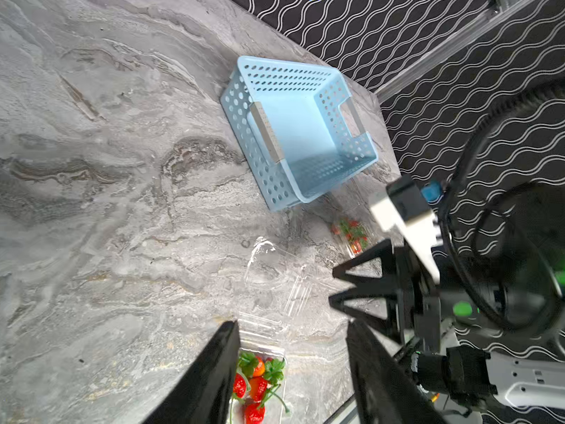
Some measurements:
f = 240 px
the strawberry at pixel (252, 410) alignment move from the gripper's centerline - 1.9 in left; 9.0 in down
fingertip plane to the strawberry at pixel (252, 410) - 3.0 in
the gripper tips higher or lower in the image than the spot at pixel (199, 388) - higher
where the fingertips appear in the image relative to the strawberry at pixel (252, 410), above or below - above
